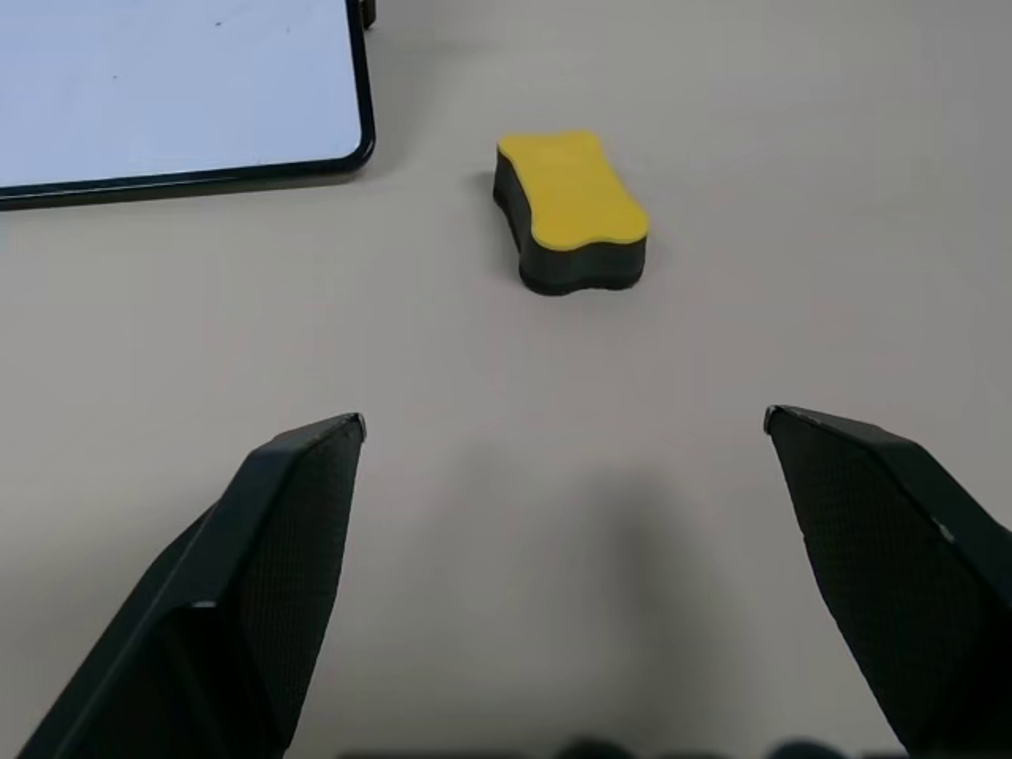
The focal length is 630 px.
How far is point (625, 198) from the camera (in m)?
0.188
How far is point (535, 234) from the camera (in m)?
0.176
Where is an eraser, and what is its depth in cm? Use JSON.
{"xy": [577, 225], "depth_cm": 17.9}
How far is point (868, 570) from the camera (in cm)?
7.4
